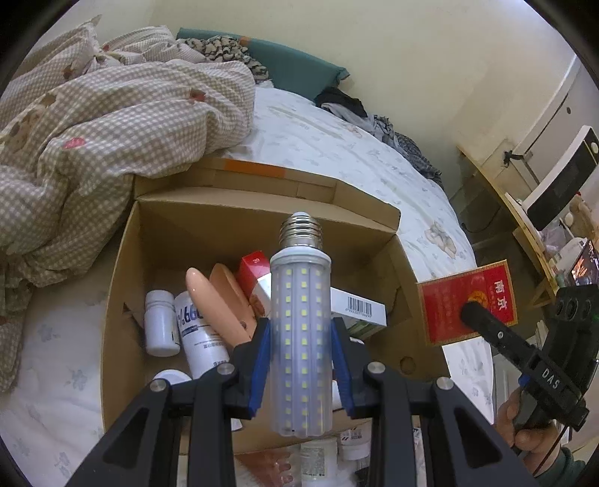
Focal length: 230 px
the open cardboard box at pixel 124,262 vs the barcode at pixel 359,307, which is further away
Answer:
The barcode.
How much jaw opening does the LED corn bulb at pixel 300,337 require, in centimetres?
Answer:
3.0 centimetres.
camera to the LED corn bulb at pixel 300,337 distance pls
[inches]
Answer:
4.0 inches.
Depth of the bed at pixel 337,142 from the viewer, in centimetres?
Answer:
62.3 centimetres.
